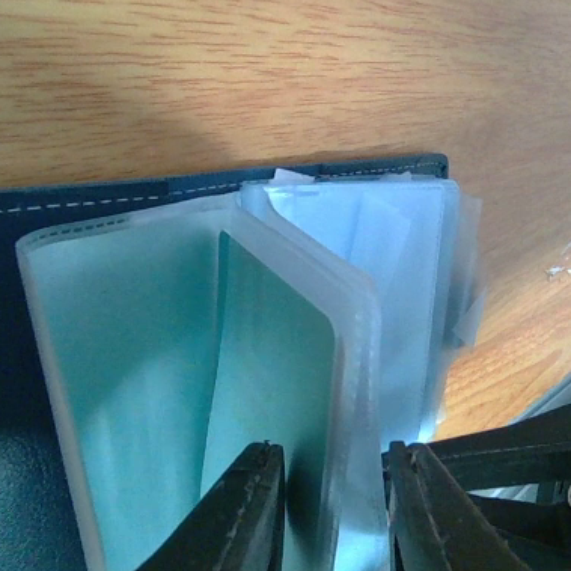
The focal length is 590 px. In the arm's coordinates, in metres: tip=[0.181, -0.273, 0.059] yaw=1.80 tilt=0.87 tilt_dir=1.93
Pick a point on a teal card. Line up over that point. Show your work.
Teal card: at (282, 392)
Going straight down, the gripper lands at: (233, 413)
Offset right in the image ≈ -0.001 m
Offset up in the image ≈ 0.012 m
Image right, in the arm's axes = (cos(yaw), sin(yaw)) = (cos(1.80), sin(1.80)) = (-0.227, 0.974)
Image up, in the arm's axes = (-sin(yaw), cos(yaw)) = (-0.974, -0.227)
Move = offset right * image right + offset up * image up = -0.001 * (-0.227, 0.974) + 0.012 * (-0.974, -0.227) = (-0.011, -0.004) m
Target = tip + move = (0.181, -0.273) + (-0.011, -0.004) = (0.170, -0.277) m
Distance to move = sqrt((-0.011)^2 + (-0.004)^2) = 0.012 m
Lined up before the move (within 0.02 m)? 0.012 < 0.02, so yes
